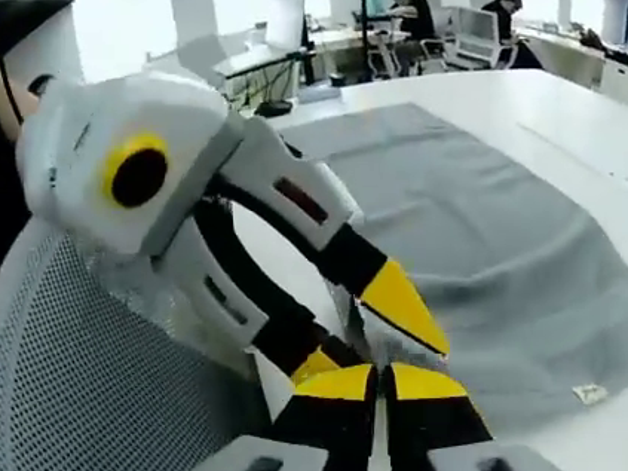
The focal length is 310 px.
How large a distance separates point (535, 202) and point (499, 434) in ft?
0.988

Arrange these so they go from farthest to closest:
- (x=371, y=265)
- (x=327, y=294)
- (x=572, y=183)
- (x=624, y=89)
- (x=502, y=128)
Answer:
1. (x=624, y=89)
2. (x=502, y=128)
3. (x=572, y=183)
4. (x=327, y=294)
5. (x=371, y=265)

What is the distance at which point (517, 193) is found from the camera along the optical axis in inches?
13.92

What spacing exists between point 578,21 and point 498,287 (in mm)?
6449

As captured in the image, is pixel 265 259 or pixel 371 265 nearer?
pixel 371 265

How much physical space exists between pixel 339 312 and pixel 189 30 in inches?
189.83

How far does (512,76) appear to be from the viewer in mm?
818

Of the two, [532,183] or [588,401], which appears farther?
[532,183]

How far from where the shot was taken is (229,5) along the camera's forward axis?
11.150 feet

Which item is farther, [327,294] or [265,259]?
[265,259]

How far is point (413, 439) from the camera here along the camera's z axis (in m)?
0.061

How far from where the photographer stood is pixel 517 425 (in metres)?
0.162

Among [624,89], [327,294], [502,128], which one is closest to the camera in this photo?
[327,294]

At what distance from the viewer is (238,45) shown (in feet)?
11.974

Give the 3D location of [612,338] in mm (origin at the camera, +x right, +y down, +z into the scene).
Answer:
(263, 100, 176)

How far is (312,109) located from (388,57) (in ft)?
6.111

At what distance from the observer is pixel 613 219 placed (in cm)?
27.5

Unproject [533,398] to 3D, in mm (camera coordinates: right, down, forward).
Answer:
(160, 129, 171)

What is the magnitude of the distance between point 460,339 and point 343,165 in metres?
0.326

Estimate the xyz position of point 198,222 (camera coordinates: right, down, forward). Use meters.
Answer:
(-0.051, -0.005, 0.131)

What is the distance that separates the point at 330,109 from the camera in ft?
2.321

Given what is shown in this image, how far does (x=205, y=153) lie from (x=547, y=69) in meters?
3.703

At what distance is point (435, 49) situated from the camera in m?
2.557
